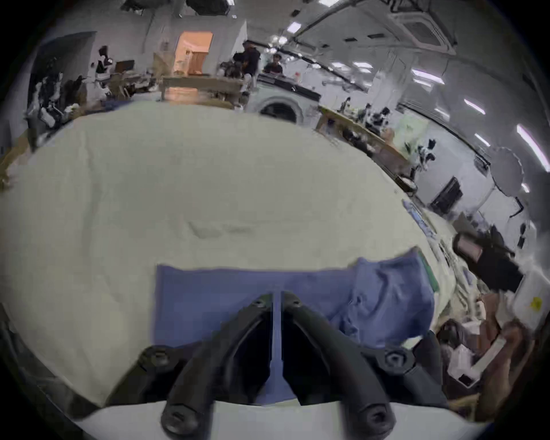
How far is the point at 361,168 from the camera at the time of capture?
64.9 centimetres

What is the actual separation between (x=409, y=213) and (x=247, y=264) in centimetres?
70.8

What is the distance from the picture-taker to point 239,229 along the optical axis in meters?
0.216

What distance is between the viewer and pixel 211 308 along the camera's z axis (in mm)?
139

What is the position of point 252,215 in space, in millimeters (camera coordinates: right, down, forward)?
(-34, -8, 241)

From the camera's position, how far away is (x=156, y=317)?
11.1 centimetres

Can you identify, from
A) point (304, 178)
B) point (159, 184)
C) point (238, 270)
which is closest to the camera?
point (238, 270)

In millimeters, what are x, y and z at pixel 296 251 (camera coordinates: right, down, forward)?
(30, 43, 223)

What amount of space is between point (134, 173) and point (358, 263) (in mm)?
422

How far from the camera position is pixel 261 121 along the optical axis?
66.5 cm

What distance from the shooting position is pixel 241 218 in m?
0.229

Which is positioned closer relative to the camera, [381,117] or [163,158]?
[163,158]

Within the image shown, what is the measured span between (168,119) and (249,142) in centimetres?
32.7

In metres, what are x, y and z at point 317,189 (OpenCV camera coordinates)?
(0.097, -0.071, 0.362)

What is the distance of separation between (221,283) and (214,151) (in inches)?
11.78

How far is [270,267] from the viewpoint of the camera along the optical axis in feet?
0.631

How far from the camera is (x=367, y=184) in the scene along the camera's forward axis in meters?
0.530

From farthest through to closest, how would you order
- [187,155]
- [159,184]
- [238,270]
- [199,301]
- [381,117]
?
[381,117] → [187,155] → [159,184] → [238,270] → [199,301]

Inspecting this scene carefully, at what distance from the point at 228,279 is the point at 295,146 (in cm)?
50.1

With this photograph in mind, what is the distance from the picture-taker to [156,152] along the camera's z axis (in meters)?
0.269

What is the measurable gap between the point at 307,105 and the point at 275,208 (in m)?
1.339

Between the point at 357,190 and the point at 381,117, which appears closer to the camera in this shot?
the point at 357,190

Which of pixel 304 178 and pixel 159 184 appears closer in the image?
pixel 159 184
